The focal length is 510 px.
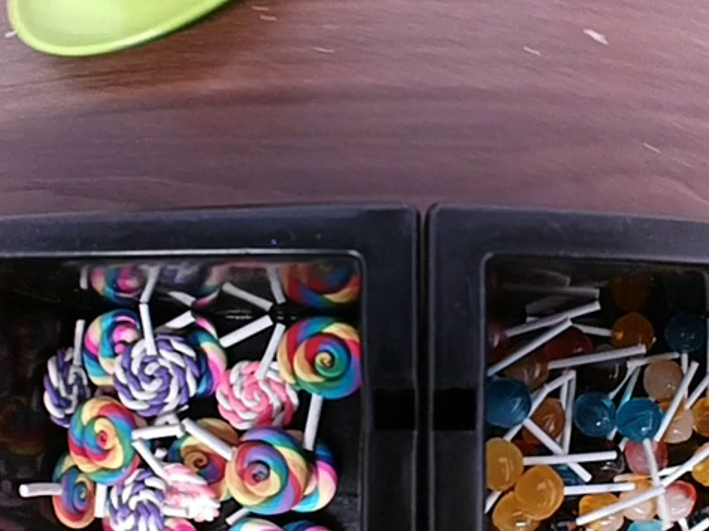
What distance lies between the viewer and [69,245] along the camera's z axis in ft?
0.303

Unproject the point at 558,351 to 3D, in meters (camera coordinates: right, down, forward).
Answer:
(0.059, 0.025, 0.137)

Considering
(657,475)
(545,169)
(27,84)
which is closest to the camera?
(657,475)

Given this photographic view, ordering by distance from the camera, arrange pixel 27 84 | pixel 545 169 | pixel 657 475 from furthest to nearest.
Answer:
pixel 27 84
pixel 545 169
pixel 657 475

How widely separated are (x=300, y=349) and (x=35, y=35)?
18.5 centimetres

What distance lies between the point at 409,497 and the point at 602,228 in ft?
0.190

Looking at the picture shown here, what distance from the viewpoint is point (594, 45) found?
0.589 feet

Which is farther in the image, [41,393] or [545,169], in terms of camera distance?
[545,169]

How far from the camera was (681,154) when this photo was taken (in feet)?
0.548

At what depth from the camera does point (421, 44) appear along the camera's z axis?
18.3cm

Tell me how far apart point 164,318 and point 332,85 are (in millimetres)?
101

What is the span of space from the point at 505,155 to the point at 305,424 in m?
0.112

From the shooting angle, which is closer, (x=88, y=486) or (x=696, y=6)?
(x=88, y=486)

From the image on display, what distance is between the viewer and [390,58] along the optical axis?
7.16 inches

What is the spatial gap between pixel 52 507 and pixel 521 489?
0.142m

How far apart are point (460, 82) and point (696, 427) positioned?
0.481 feet

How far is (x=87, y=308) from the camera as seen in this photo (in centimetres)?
14.8

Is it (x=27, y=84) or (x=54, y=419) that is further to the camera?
(x=27, y=84)

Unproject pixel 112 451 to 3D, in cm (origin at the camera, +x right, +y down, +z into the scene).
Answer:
(-7.3, 5.4, 13.3)

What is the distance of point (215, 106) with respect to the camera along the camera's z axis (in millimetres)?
182

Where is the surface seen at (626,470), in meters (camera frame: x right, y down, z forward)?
(0.081, 0.062, 0.129)

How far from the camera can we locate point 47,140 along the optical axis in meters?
0.186

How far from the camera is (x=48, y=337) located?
0.137 meters
